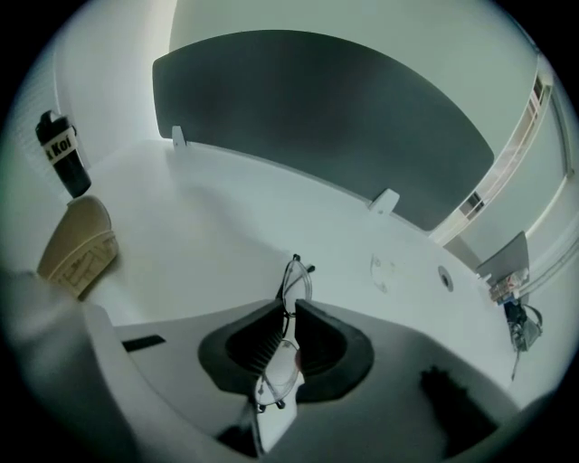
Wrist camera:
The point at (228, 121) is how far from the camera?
It's roughly 22.2 centimetres from the lens.

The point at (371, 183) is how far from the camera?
It's roughly 23.5 centimetres from the lens.

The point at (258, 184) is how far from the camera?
It's roughly 23.0 centimetres from the lens.

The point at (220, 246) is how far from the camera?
It's roughly 14.7 centimetres from the lens.

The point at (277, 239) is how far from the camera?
It's roughly 17.1 centimetres from the lens.

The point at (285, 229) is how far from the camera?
It's roughly 18.4 centimetres from the lens.

